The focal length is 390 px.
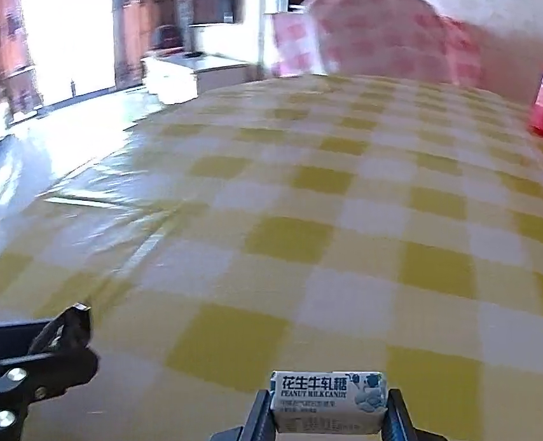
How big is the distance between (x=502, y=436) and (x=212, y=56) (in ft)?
13.41

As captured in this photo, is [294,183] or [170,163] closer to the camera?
[294,183]

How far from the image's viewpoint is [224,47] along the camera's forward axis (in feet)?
11.72

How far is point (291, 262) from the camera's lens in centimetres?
27.4

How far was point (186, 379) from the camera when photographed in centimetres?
19.0

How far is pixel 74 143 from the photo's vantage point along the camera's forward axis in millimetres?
3234

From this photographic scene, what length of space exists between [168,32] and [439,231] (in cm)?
516.4

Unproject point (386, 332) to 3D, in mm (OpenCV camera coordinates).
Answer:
(67, 64, 215)

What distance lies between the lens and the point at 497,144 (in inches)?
21.56

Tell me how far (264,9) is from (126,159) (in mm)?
2784

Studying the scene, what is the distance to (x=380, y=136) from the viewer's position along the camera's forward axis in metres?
0.52

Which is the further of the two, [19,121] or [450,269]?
[19,121]

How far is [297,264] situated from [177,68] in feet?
11.64

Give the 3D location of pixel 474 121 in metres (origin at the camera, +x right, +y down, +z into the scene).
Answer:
(0.370, -0.206, 0.656)

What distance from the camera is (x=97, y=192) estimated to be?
388 millimetres

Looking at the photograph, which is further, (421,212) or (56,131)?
(56,131)

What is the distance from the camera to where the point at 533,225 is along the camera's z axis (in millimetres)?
329

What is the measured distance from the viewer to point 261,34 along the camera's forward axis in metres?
2.89

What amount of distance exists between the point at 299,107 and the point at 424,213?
37.0 cm

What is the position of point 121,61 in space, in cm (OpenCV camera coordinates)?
(-202.1, -218.8, 468.3)

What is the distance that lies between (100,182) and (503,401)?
16.75 inches

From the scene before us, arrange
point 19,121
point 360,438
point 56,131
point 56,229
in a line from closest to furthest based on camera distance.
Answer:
point 360,438, point 56,229, point 56,131, point 19,121

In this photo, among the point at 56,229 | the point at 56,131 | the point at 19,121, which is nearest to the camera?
the point at 56,229
